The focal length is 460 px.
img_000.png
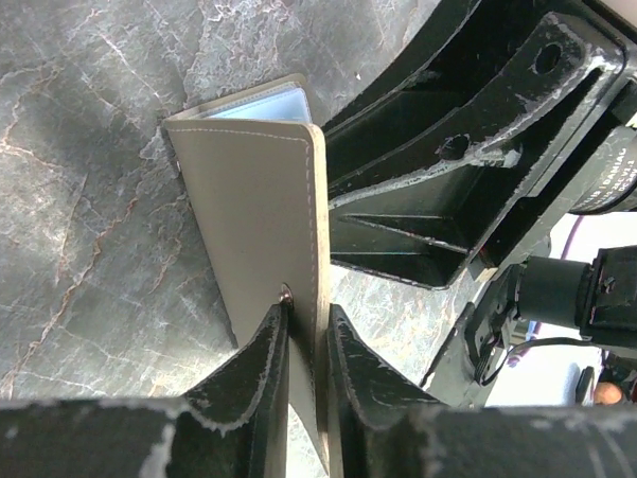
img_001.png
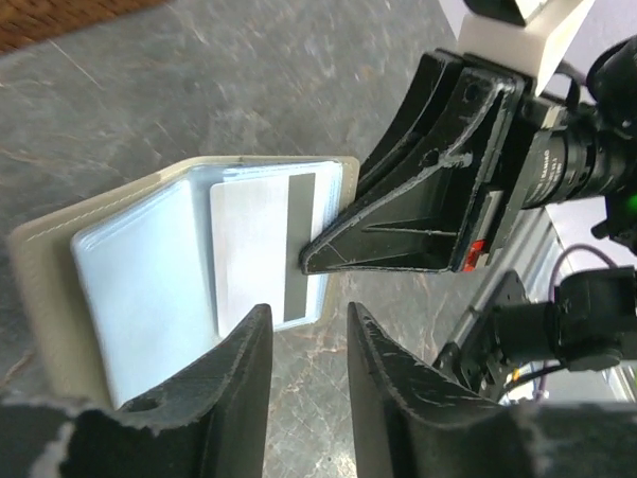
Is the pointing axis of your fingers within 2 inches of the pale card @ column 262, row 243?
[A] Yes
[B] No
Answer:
A
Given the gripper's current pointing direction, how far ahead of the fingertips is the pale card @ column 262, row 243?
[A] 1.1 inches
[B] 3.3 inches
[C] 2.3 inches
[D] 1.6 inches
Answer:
C
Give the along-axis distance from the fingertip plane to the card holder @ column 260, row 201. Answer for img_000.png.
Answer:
0.5 inches
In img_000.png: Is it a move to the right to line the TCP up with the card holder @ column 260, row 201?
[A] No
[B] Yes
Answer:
A
